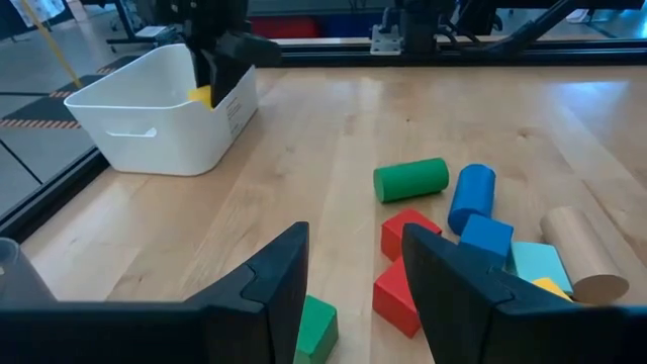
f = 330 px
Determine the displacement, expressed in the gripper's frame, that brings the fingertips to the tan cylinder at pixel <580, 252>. right 0.153 m, down 0.056 m, forward 0.085 m
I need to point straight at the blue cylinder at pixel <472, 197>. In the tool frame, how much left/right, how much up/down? right 0.102 m, down 0.039 m
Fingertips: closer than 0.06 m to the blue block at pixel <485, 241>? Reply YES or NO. NO
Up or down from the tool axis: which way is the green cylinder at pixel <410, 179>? down
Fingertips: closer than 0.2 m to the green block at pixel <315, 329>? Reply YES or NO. YES
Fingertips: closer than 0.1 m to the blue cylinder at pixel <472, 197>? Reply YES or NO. NO
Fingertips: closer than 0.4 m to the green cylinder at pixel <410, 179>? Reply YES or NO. YES
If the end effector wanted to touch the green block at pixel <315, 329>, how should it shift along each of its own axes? left 0.016 m, down 0.077 m, forward 0.042 m
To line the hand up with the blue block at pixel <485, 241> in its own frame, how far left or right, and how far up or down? right 0.095 m, down 0.053 m
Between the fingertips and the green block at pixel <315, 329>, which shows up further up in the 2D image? the fingertips
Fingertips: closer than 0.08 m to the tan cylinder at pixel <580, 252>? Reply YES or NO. NO
